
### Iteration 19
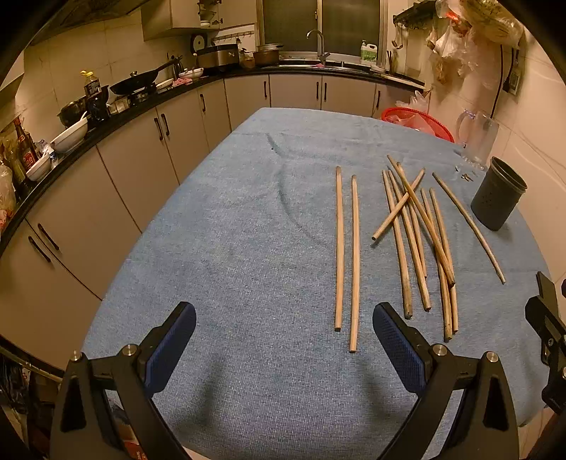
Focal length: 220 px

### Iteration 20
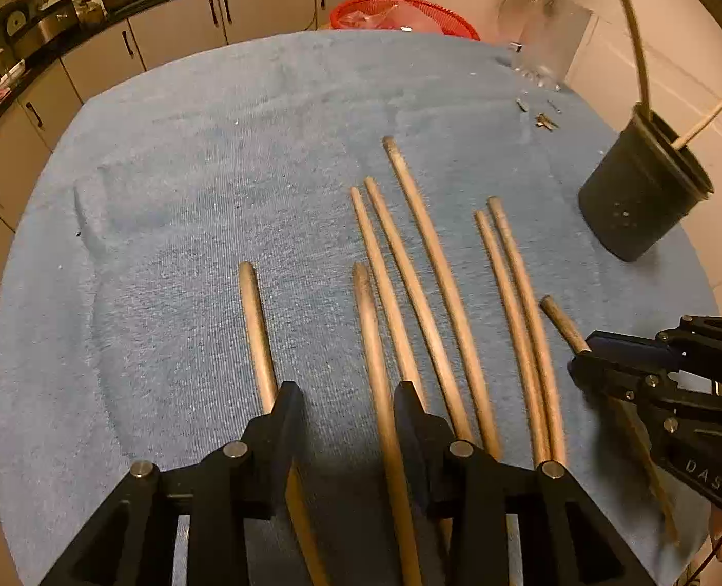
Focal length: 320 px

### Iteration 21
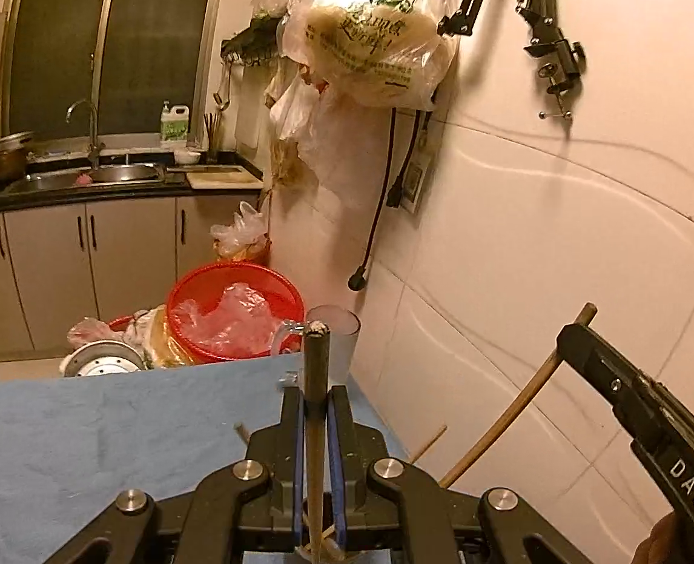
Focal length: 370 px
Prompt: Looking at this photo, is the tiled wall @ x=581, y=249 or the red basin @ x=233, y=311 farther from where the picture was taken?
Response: The red basin is more distant.

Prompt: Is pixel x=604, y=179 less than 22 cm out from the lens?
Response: no

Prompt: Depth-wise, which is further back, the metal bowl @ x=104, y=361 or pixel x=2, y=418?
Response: That would be the metal bowl @ x=104, y=361.

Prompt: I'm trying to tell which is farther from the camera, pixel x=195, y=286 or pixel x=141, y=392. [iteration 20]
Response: My answer is pixel x=195, y=286.

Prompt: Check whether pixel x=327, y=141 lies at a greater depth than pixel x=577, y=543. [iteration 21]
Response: yes

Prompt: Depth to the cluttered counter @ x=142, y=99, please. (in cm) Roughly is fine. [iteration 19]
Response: The depth is 78 cm.

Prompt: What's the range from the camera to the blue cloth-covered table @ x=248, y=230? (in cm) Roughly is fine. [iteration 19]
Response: About 24 cm.

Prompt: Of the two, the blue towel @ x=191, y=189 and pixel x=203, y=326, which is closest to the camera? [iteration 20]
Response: Closer: pixel x=203, y=326

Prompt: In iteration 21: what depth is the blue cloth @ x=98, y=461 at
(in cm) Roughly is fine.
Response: About 36 cm from the camera.

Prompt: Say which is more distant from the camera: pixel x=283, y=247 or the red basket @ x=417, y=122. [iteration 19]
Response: That's the red basket @ x=417, y=122.

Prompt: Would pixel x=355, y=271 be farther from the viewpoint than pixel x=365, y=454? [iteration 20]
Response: yes

